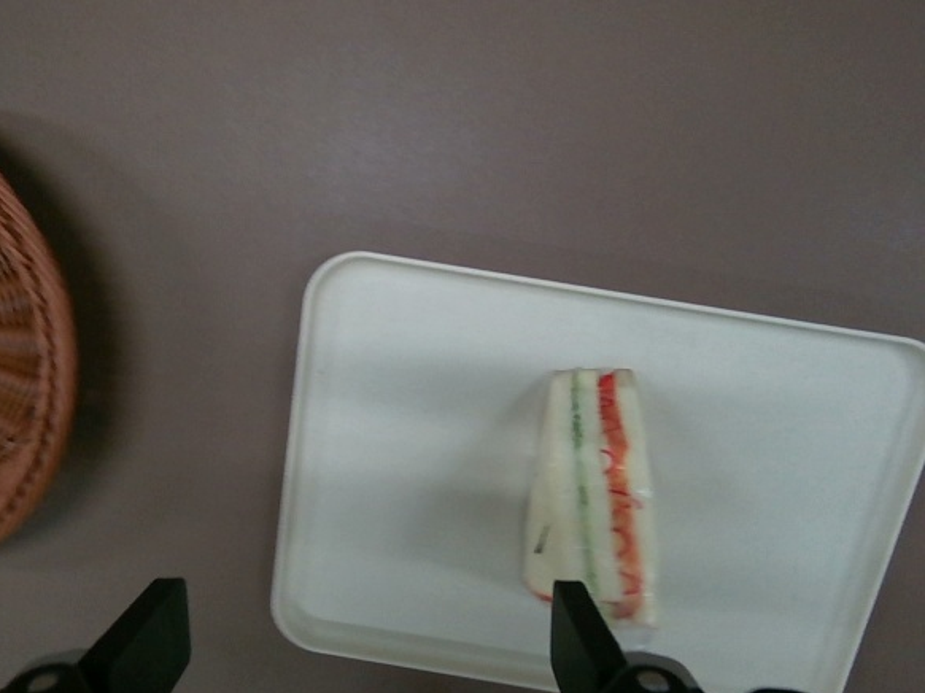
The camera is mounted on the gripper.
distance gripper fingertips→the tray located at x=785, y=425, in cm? 31.1 cm
